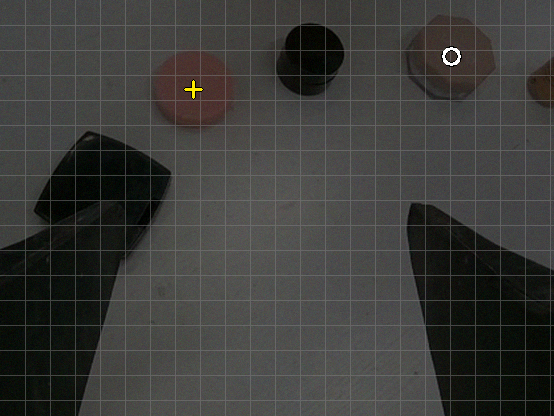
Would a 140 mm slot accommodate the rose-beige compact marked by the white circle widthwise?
Yes
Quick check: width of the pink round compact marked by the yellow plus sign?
I'd estimate 55 mm.
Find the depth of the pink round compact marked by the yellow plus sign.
I'd estimate 367 mm.
